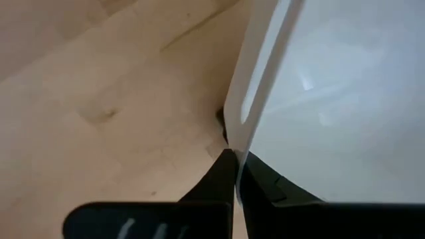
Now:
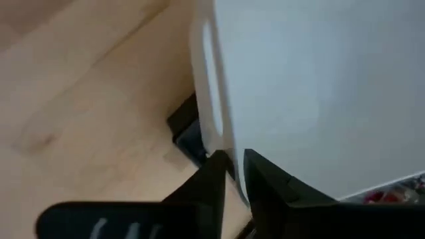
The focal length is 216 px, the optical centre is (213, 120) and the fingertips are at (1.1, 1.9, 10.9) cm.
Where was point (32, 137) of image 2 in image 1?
[97, 109]
